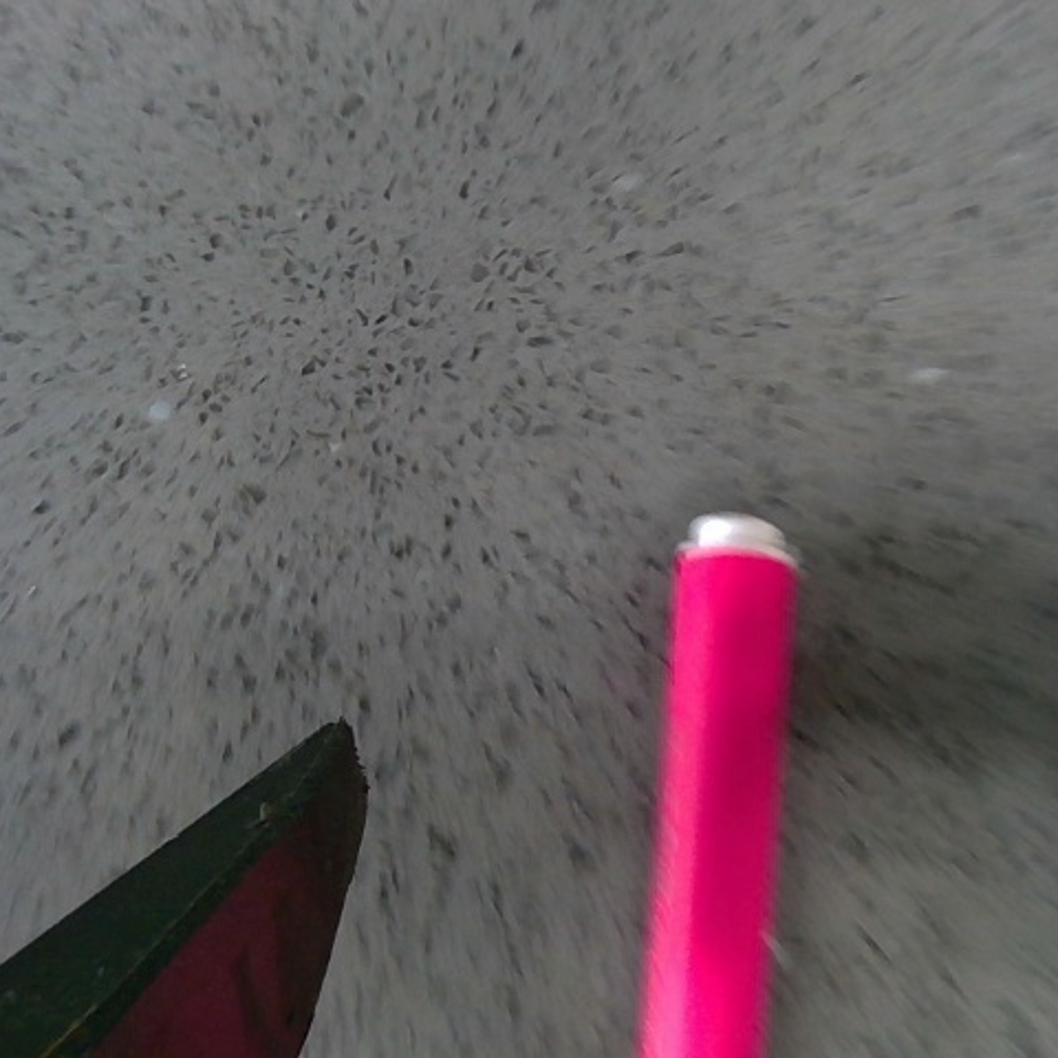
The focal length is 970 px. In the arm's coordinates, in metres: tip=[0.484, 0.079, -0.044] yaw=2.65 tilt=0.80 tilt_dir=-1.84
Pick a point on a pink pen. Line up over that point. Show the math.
Pink pen: at (715, 772)
Going straight down, the gripper lands at: (773, 756)
Offset right in the picture ≈ -0.007 m
Offset up in the picture ≈ -0.002 m
Picture right, in the arm's axes = (cos(yaw), sin(yaw)) = (cos(2.65), sin(2.65)) = (-0.882, 0.472)
Picture up, in the arm's axes = (-sin(yaw), cos(yaw)) = (-0.472, -0.882)
Move = offset right × picture right + offset up × picture up = -0.007 × (-0.882, 0.472) + (-0.002) × (-0.472, -0.882) = (0.007, -0.002) m
New position = tip + move = (0.484, 0.079) + (0.007, -0.002) = (0.491, 0.077) m
Distance to move = √(0.007² + (-0.002)²) = 0.007 m
Lined up before moving (within 0.02 m)? 0.007 < 0.02, so yes
